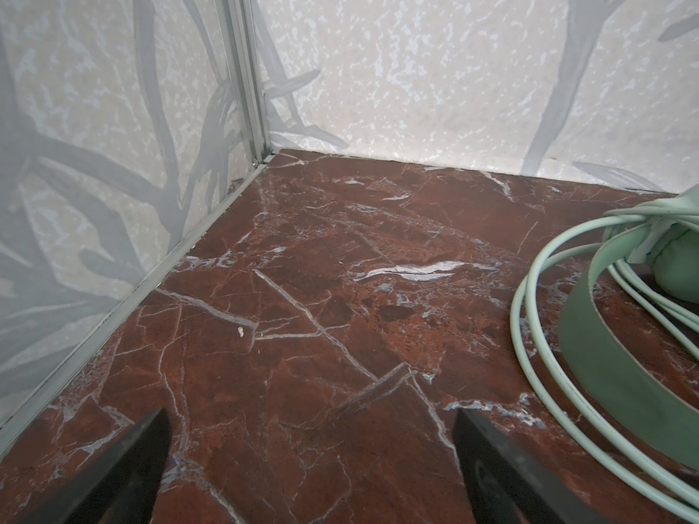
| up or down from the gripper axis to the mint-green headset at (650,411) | down |
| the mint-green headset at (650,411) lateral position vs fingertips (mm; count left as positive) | -171 |
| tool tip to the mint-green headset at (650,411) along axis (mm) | 36 |
